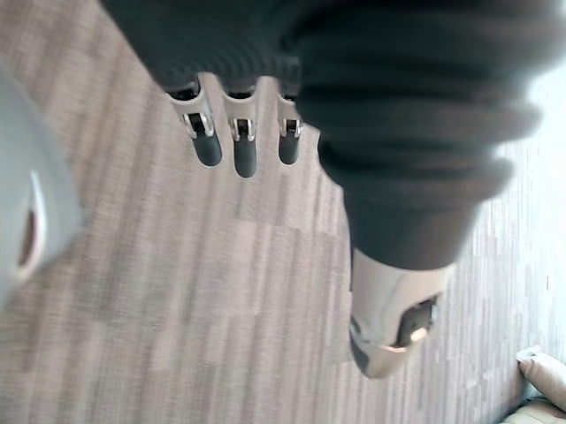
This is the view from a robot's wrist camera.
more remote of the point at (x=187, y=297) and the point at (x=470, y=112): The point at (x=187, y=297)
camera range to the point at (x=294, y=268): 72 cm
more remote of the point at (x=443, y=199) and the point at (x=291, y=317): The point at (x=291, y=317)
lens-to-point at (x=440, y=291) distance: 8 cm
